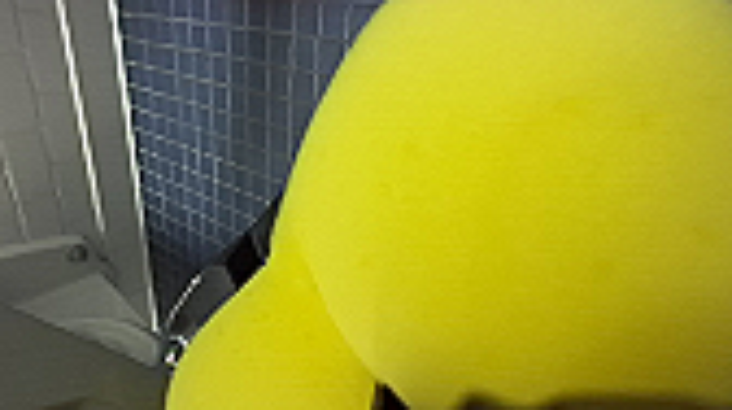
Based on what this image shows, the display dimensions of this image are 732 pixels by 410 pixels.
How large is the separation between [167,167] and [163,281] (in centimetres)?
39.1

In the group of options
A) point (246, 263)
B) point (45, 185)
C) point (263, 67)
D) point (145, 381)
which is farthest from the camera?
point (45, 185)

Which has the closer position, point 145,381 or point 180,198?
point 145,381

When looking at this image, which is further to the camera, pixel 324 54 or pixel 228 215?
pixel 228 215

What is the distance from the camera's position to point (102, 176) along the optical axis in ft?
3.195

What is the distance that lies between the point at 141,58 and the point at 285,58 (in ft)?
1.540

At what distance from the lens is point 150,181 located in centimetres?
100.8

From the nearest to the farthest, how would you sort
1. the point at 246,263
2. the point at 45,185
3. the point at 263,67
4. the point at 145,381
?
1. the point at 145,381
2. the point at 246,263
3. the point at 263,67
4. the point at 45,185

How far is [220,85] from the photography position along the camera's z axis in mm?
744

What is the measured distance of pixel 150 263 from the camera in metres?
1.158

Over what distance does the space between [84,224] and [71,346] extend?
981 mm

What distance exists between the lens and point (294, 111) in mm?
644

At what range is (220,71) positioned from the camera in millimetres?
733

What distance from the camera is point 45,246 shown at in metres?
0.892

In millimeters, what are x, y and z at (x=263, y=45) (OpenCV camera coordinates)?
(-156, -276, 644)

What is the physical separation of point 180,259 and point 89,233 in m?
0.238

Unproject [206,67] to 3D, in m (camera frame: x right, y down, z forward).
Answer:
(-0.295, -0.279, 0.753)

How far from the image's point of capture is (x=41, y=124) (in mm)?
834

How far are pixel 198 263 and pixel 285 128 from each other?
0.508 m

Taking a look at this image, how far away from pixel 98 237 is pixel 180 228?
239mm

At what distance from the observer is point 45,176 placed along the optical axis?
871 millimetres

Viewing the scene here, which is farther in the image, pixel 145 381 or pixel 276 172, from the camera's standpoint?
pixel 276 172

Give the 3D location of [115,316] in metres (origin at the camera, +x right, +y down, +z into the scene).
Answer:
(-0.564, 0.253, 0.888)
